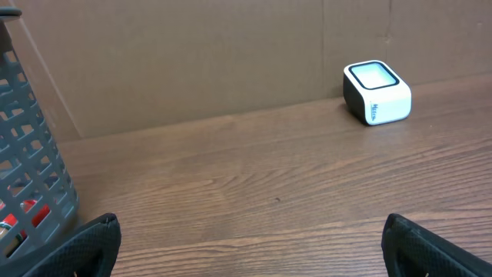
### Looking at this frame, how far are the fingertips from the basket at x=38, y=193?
12.6 in

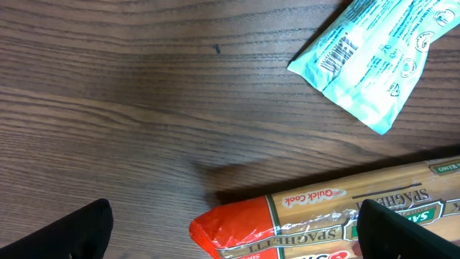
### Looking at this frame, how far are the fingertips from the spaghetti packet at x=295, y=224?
4.3 in

